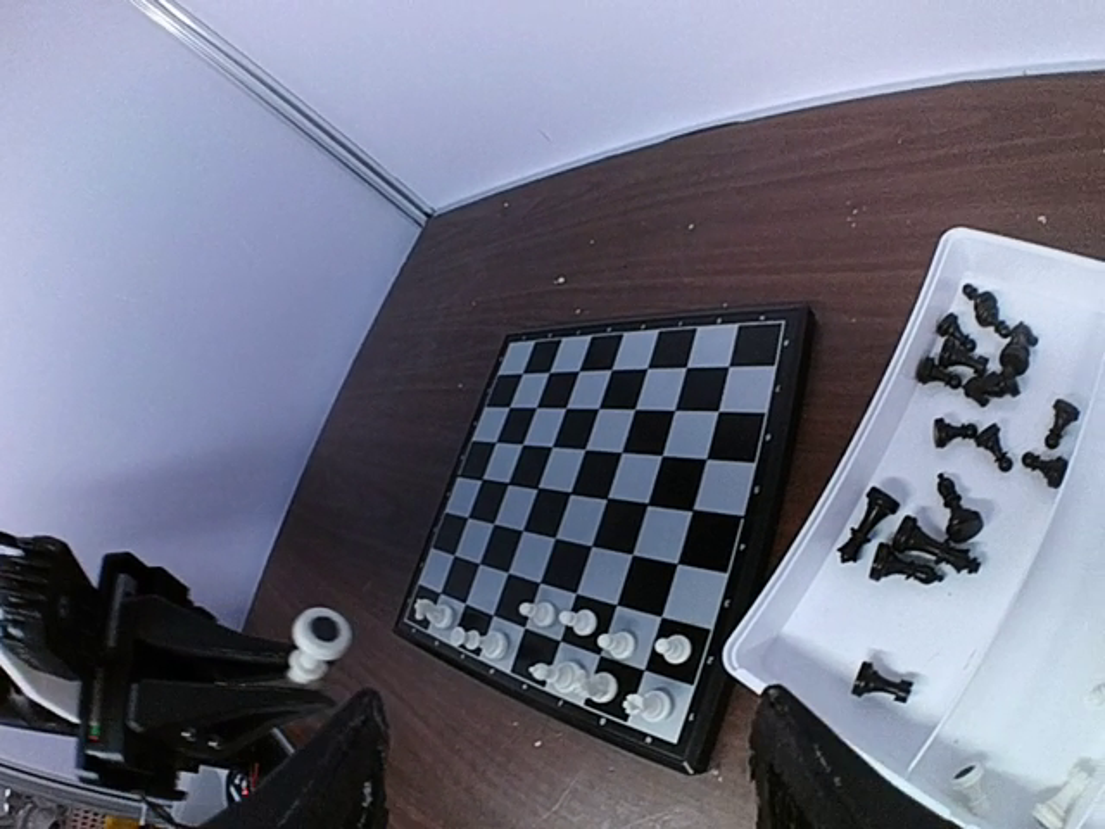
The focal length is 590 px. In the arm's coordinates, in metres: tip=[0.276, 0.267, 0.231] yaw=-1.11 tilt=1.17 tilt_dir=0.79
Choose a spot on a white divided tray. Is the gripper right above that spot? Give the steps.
White divided tray: at (998, 646)
Spot straight below the gripper: (845, 735)
Error right in the image ≈ 0.082 m
Error up in the image ≈ 0.021 m
Image right, in the arm's axes = (cos(yaw), sin(yaw)) = (cos(-1.11), sin(-1.11)) = (0.445, -0.896)
Image up, in the arm's axes = (-sin(yaw), cos(yaw)) = (0.896, 0.445)
Move = error right · image right + error up · image up = 0.082 · (0.445, -0.896) + 0.021 · (0.896, 0.445) = (0.055, -0.064) m
Goal = tip + move = (0.276, 0.267) + (0.055, -0.064) = (0.331, 0.203) m
Distance to move = √(0.055² + (-0.064)²) = 0.084 m
Lined up (within 0.02 m)? 0.084 ≥ 0.02, so no
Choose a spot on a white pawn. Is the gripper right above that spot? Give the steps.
White pawn: at (653, 707)
Spot straight below the gripper: (845, 735)
Error right in the image ≈ -0.093 m
Error up in the image ≈ 0.031 m
Image right, in the arm's axes = (cos(yaw), sin(yaw)) = (cos(-1.11), sin(-1.11)) = (0.445, -0.896)
Image up, in the arm's axes = (-sin(yaw), cos(yaw)) = (0.896, 0.445)
Move = error right · image right + error up · image up = -0.093 · (0.445, -0.896) + 0.031 · (0.896, 0.445) = (-0.014, 0.097) m
Goal = tip + move = (0.276, 0.267) + (-0.014, 0.097) = (0.262, 0.364) m
Distance to move = √((-0.014)² + 0.097²) = 0.098 m
Lined up (within 0.02 m)? 0.098 ≥ 0.02, so no
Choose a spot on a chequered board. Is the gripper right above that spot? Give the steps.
Chequered board: at (615, 491)
Spot straight below the gripper: (845, 735)
Error right in the image ≈ -0.111 m
Error up in the image ≈ 0.170 m
Image right, in the arm's axes = (cos(yaw), sin(yaw)) = (cos(-1.11), sin(-1.11)) = (0.445, -0.896)
Image up, in the arm's axes = (-sin(yaw), cos(yaw)) = (0.896, 0.445)
Move = error right · image right + error up · image up = -0.111 · (0.445, -0.896) + 0.170 · (0.896, 0.445) = (0.103, 0.175) m
Goal = tip + move = (0.276, 0.267) + (0.103, 0.175) = (0.379, 0.442) m
Distance to move = √(0.103² + 0.175²) = 0.203 m
Lined up (within 0.02 m)? 0.203 ≥ 0.02, so no
